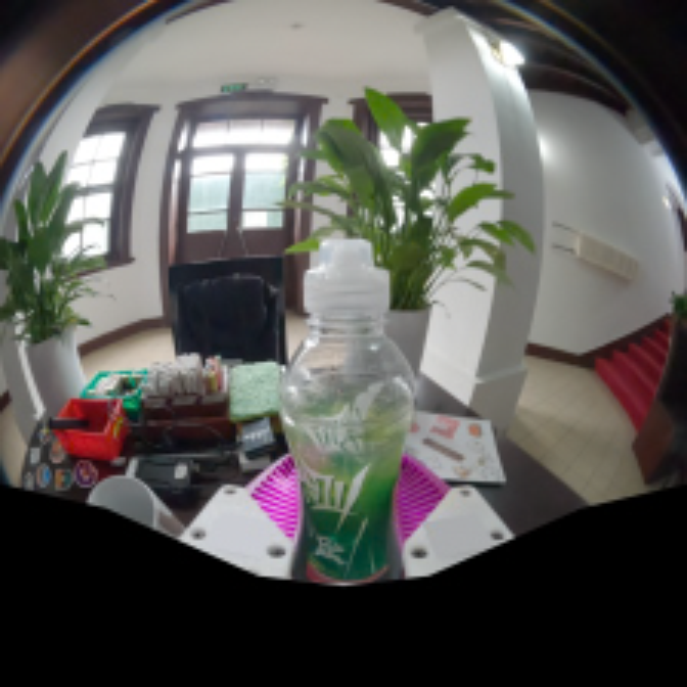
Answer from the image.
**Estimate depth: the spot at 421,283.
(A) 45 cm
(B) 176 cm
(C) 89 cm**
A

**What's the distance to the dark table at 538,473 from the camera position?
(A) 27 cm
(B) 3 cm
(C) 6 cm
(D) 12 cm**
A

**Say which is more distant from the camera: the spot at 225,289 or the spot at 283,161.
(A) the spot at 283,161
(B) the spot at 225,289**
A

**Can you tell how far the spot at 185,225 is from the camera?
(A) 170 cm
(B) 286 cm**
B

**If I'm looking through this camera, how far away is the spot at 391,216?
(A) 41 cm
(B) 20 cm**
A

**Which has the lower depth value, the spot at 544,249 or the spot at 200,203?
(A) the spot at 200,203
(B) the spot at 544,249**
B

